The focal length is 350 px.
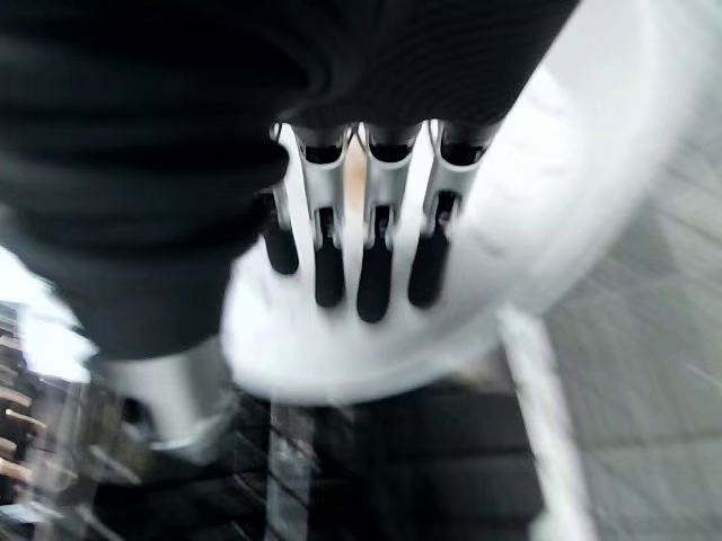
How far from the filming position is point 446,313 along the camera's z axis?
0.20 m

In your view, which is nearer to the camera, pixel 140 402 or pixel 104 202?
pixel 104 202

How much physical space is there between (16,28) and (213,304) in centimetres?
6.6

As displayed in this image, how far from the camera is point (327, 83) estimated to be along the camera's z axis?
63 millimetres

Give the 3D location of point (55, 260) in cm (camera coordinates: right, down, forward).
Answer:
(-5.5, -0.5, 6.8)

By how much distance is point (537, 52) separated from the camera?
6.7cm

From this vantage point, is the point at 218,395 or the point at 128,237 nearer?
the point at 128,237

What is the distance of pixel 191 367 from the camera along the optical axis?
0.356 ft

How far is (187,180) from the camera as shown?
0.06m

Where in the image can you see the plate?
[552, 192]

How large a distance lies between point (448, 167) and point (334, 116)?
0.06m

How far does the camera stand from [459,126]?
97 mm

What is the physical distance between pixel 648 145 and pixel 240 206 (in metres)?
0.23

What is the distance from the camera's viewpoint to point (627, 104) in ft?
0.59

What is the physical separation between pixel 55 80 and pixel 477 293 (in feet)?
0.63

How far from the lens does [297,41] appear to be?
52mm

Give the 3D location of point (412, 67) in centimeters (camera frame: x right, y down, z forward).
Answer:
(1.3, -4.1, 6.6)
